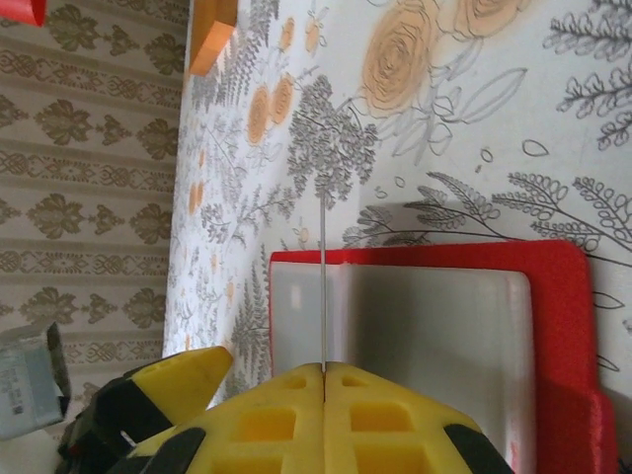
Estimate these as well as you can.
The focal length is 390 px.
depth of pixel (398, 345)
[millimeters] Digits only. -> 114
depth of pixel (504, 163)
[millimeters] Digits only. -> 97
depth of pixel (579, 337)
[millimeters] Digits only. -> 74
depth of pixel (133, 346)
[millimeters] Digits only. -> 632
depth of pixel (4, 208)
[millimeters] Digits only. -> 542
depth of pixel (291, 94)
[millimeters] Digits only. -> 217
